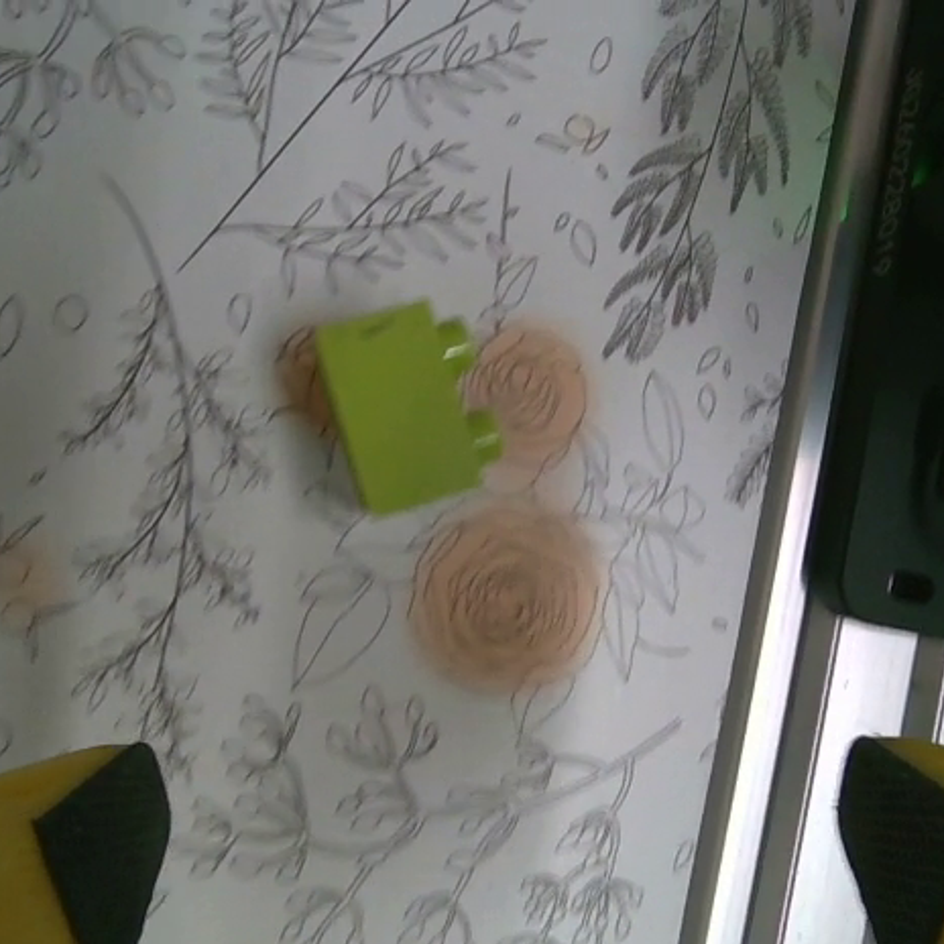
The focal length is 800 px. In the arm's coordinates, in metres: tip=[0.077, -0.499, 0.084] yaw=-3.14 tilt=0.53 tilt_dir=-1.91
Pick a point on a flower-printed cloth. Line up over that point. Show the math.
Flower-printed cloth: at (72, 611)
Spot straight below the gripper: (435, 676)
Error right in the picture ≈ -0.068 m
Error up in the picture ≈ 0.015 m
Picture right, in the arm's axes = (cos(yaw), sin(yaw)) = (cos(-3.14), sin(-3.14)) = (-1.000, -0.002)
Picture up, in the arm's axes = (-sin(yaw), cos(yaw)) = (0.002, -1.000)
Move = error right · picture right + error up · picture up = -0.068 · (-1.000, -0.002) + 0.015 · (0.002, -1.000) = (0.068, -0.015) m
Goal = tip + move = (0.077, -0.499) + (0.068, -0.015) = (0.145, -0.514) m
Distance to move = √(0.068² + (-0.015)²) = 0.070 m
Lined up to begin with (within 0.02 m)? 0.070 ≥ 0.02, so no
